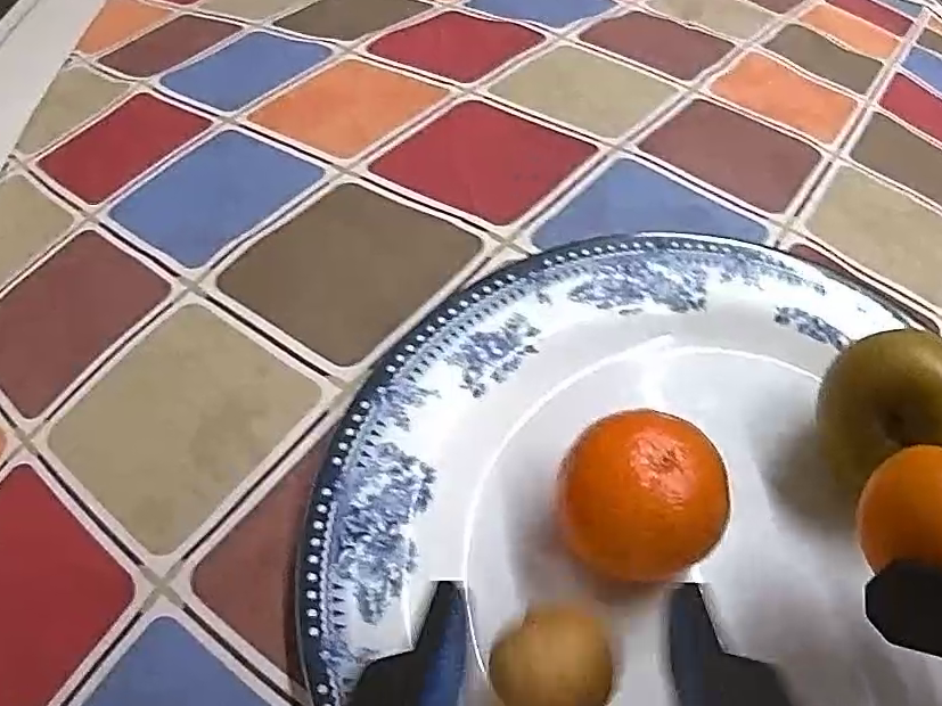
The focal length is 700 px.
Query: Suppose the mandarin seen at [641, 486] stays put and the green fruit seen at [901, 388] gets nudged toward it. Seen from the camera, does the green fruit seen at [901, 388] slide left or right?
Result: left
Query: If the image is read out row by row starting from the top, is the yellow fruit seen at [553, 661] reached after the green fruit seen at [901, 388]?
Result: yes
Query: Starting from the centre of the picture, which direction leads toward the green fruit seen at [901, 388], left or right?
Result: right
Query: Turn the image upside down: which of the yellow fruit seen at [553, 661] or the green fruit seen at [901, 388] would now appear lower?
Result: the green fruit
